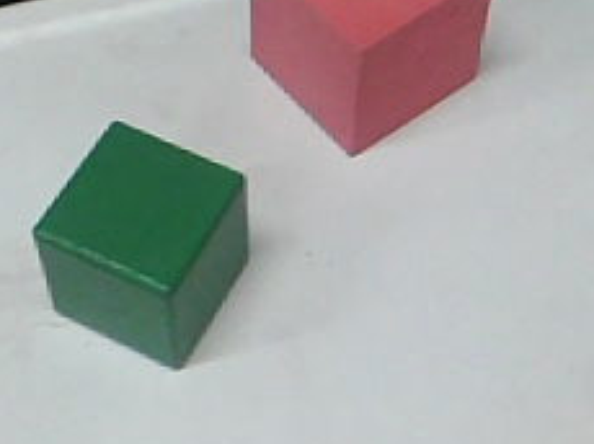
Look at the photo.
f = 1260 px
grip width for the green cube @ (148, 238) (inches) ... 2.6
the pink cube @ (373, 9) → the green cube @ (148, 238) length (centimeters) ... 10.9
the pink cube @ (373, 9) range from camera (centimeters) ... 41.8
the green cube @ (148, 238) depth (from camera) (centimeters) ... 37.9
